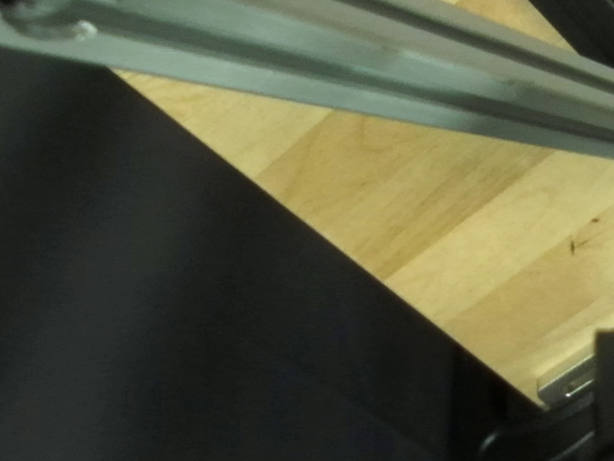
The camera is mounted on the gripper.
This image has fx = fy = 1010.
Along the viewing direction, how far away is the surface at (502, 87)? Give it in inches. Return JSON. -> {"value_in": 9}
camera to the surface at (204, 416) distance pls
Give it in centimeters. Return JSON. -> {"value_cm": 53}
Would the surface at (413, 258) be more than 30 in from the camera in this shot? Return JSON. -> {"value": false}
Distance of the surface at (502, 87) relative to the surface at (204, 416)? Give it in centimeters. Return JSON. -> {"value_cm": 35}
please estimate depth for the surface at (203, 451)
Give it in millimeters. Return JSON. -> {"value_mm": 519}
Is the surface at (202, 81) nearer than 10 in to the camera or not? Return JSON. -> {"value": true}
